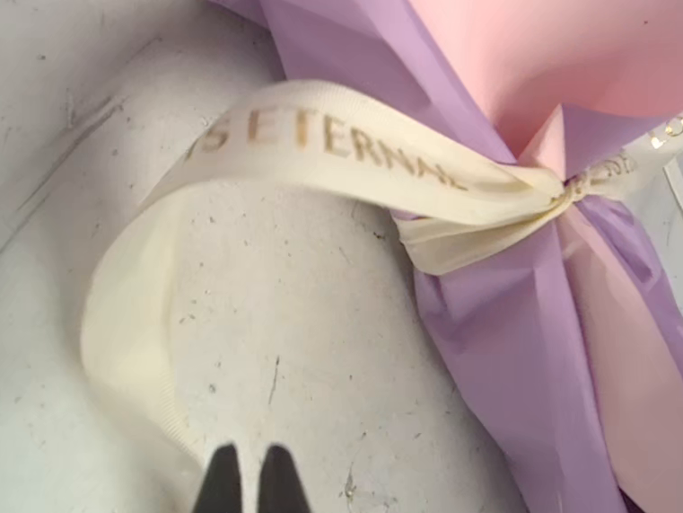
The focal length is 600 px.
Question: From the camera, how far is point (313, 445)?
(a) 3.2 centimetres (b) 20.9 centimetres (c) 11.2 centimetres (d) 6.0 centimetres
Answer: (b) 20.9 centimetres

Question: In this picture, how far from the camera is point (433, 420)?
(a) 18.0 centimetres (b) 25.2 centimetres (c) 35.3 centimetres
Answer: (b) 25.2 centimetres

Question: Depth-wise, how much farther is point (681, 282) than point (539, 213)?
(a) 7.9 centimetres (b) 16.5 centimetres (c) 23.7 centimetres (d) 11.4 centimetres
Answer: (c) 23.7 centimetres

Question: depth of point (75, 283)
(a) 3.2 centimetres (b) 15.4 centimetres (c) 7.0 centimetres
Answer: (b) 15.4 centimetres

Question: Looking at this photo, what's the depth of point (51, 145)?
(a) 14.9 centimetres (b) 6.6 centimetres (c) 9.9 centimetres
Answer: (a) 14.9 centimetres

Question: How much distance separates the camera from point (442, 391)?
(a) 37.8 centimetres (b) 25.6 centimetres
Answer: (b) 25.6 centimetres

